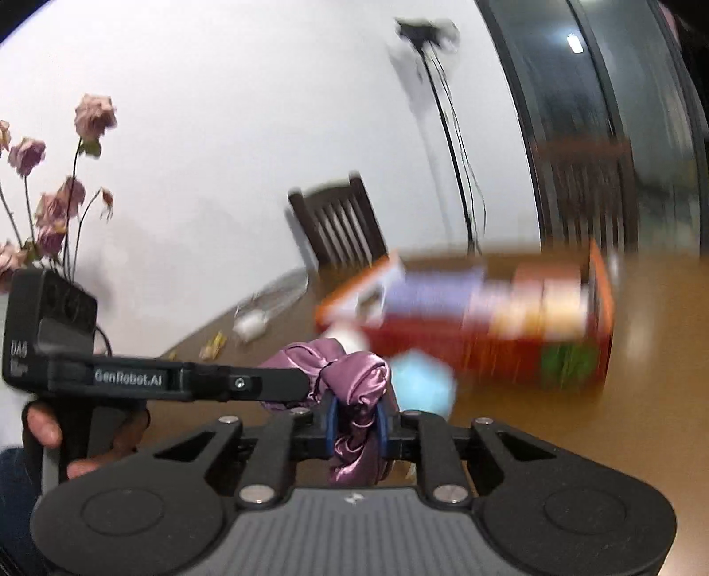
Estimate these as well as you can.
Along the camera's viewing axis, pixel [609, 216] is 0.94 m out.
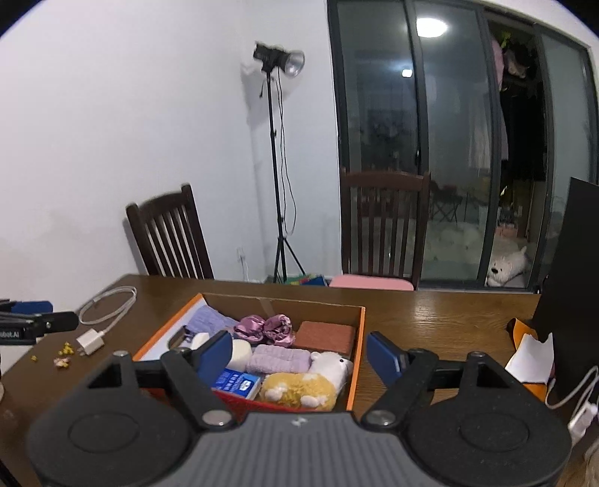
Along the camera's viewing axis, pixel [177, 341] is 0.45 m out.
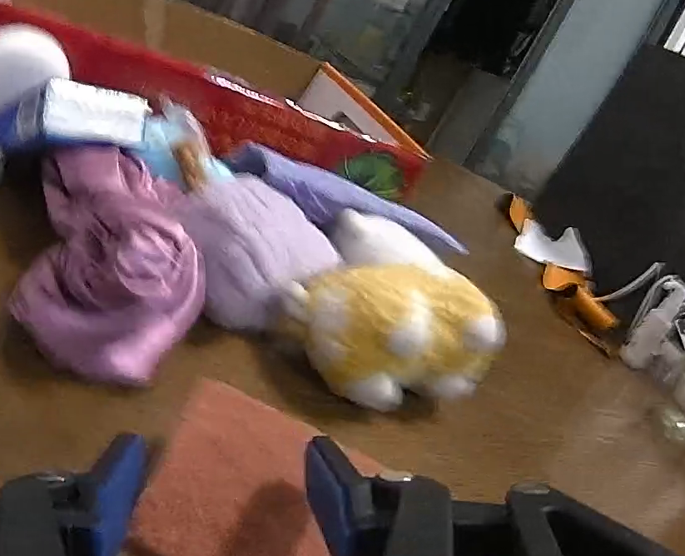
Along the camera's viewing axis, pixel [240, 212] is 0.25 m out.
